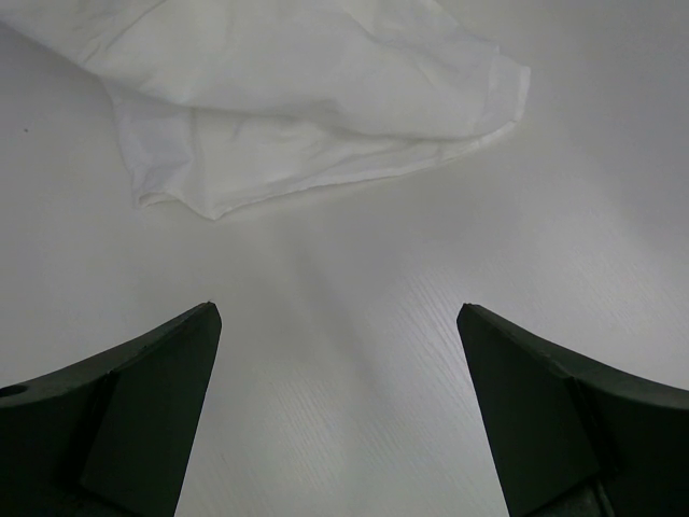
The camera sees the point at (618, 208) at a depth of 34.9 cm.
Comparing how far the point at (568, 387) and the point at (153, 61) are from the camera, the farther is the point at (153, 61).
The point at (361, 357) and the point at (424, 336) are 5.4 cm apart.
